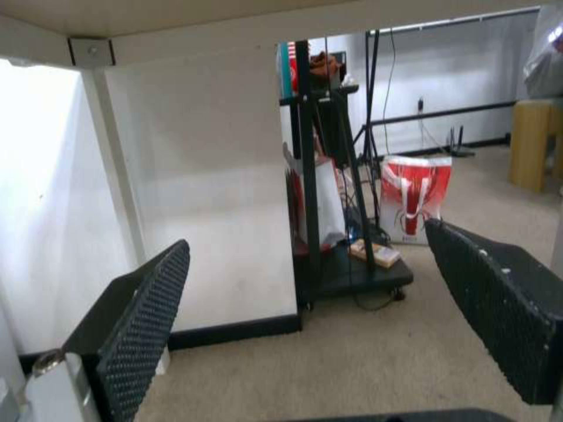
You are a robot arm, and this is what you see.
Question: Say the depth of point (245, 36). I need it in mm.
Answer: I'd say 625 mm.

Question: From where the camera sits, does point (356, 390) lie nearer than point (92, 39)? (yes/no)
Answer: No

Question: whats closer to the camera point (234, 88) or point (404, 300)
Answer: Point (234, 88) sits closer.

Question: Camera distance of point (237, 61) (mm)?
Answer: I'd say 755 mm.

